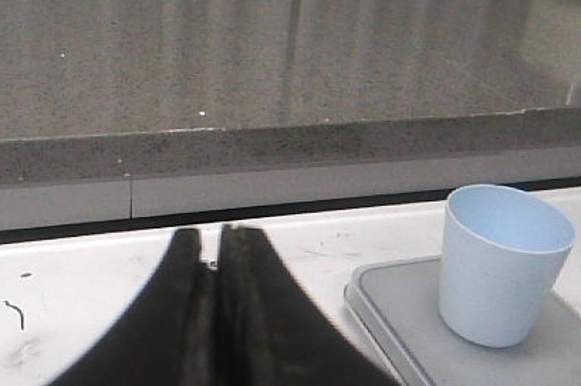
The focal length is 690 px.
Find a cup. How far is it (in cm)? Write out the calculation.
Pixel: (487, 291)
Endpoints: (497, 347), (513, 189)
Size in pixels = √((513 − 497)² + (347 − 189)²) = 159 px
Physical size ≈ 10.1 cm
Distance = focal length × physical size / size in pixels = 690 × 10.1 / 159 = 43.8 cm
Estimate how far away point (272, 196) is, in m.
0.640
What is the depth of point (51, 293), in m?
0.526
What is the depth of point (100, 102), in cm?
61.8
